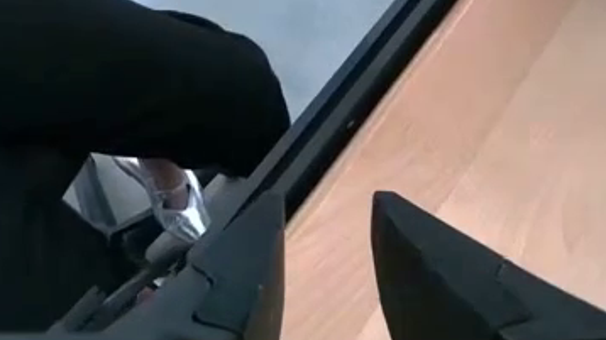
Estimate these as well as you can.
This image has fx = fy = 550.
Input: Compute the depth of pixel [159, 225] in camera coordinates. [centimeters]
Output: 95.8 centimeters
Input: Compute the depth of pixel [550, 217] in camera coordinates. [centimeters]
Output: 20.4 centimeters
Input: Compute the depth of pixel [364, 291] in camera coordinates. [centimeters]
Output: 20.6 centimeters
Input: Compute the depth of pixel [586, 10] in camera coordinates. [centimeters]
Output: 24.7 centimeters
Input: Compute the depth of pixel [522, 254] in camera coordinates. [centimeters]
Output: 20.0 centimeters
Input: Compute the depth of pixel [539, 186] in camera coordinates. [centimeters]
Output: 21.1 centimeters
